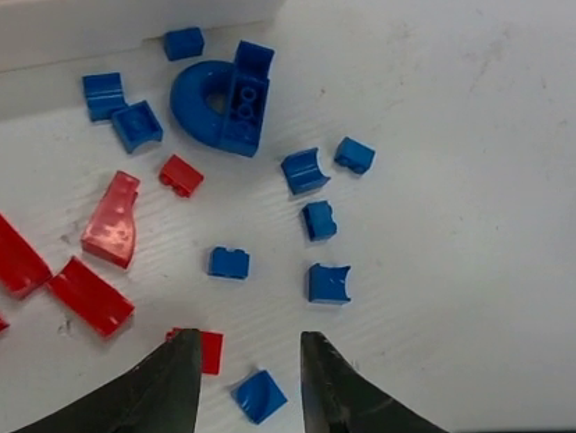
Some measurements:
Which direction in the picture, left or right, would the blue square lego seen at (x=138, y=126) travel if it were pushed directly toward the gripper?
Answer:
right
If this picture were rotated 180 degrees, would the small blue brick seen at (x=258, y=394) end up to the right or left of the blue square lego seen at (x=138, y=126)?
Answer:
left
